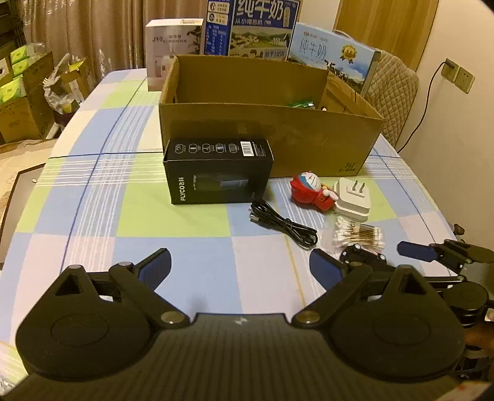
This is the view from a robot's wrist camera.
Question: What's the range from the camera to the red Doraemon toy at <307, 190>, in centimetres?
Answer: 30 cm.

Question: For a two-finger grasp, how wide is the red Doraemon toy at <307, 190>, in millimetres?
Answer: roughly 38 mm

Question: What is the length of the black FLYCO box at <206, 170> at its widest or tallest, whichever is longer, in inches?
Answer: 5 in.

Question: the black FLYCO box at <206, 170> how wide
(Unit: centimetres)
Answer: 8 cm wide.

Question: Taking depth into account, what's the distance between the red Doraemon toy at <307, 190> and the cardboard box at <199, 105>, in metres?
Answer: Roughly 0.18 m.

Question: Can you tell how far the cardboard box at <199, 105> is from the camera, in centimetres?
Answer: About 24 cm.

